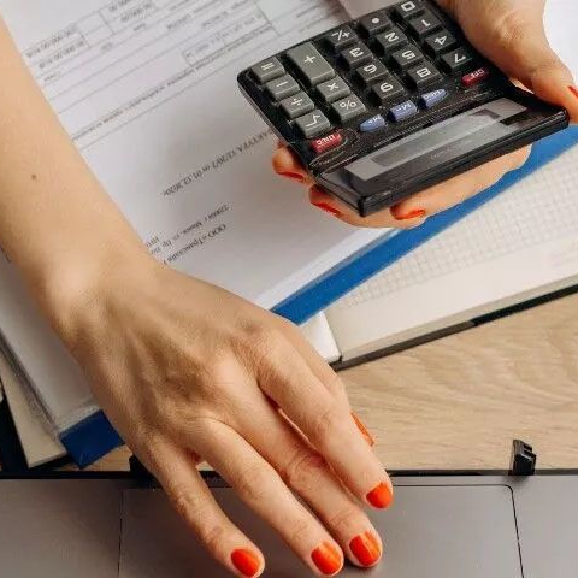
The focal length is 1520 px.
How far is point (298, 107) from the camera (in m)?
0.606
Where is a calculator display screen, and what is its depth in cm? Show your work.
Location: (441, 140)
Edges: (352, 174), (525, 108)
Span in the image = sqrt((525 - 352)^2 + (174 - 108)^2) = 185 px
Real span ≈ 7.2 cm
Depth = focal length * real span / span in the image = 1520 * 7.2 / 185 = 59.2 cm
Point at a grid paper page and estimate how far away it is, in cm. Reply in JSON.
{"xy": [502, 225], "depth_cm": 67.6}
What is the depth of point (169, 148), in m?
0.649
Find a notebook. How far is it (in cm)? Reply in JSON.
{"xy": [461, 275], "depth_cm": 66.5}
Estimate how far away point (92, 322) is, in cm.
61.0
